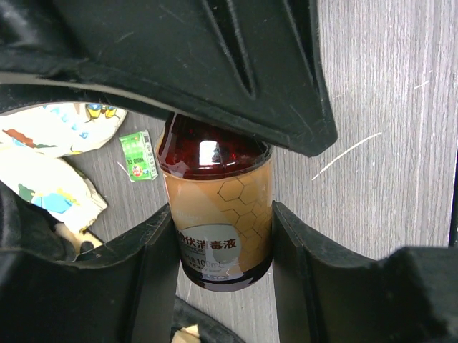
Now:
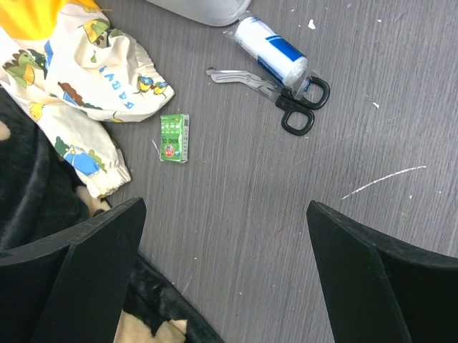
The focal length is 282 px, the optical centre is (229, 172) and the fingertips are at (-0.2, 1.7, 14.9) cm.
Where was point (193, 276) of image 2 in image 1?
[193, 283]
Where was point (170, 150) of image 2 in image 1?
[138, 170]
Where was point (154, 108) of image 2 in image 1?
[111, 132]
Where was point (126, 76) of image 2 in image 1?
[72, 107]
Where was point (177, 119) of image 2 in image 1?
[136, 138]
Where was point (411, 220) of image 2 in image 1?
[378, 185]
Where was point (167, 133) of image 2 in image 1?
[130, 153]
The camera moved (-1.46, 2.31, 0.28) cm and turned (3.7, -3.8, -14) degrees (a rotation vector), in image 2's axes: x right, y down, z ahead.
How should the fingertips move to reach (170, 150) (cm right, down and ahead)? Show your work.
Same point in image 1: (138, 170)
Lens distortion: small
Without the rotation = (138, 170) rotated by (-3.7, 3.8, 14) degrees = (159, 169)
Parallax in y = 169 − 150 = 19 px
Pixels from centre = 169 − 172 = -3 px
Depth = (focal length × move down − pixels from centre × move ahead) ÷ parallax = (282 × 2.31 − (-3) × 0.28) ÷ 19 = (651.42 − (-0.84)) ÷ 19 = 652.26 ÷ 19 = 34.3 cm
Right of the camera = (x − centre x) × depth ÷ focal length = (170 − 229) × 34.3 ÷ 282 = -7.2 cm
Down from the camera = (y − centre y) × depth ÷ focal length = (150 − 172) × 34.3 ÷ 282 = -2.7 cm
Offset = (right, down, depth) − fingertips = (-7.2, -2.7, 34.3) − (-0.2, 1.7, 14.9) = (-7.0, -4.4, 19.4) cm
Between the fingers? no
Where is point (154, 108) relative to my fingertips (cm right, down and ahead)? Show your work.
Same point in image 1: (111, 132)
Lens distortion: small
Without the rotation = (111, 132) rotated by (-3.7, 3.8, 14) degrees = (144, 127)
Parallax in y = 127 − 108 = 19 px
Pixels from centre = 127 − 172 = -45 px
Depth = (focal length × move down − pixels from centre × move ahead) ÷ parallax = (282 × 2.31 − (-45) × 0.28) ÷ 19 = (651.42 − (-12.6)) ÷ 19 = 664.02 ÷ 19 = 34.9 cm
Right of the camera = (x − centre x) × depth ÷ focal length = (154 − 229) × 34.9 ÷ 282 = -9.3 cm
Down from the camera = (y − centre y) × depth ÷ focal length = (108 − 172) × 34.9 ÷ 282 = -7.9 cm
Offset = (right, down, depth) − fingertips = (-9.3, -7.9, 34.9) − (-0.2, 1.7, 14.9) = (-9.1, -9.6, 20.0) cm
Between the fingers? no
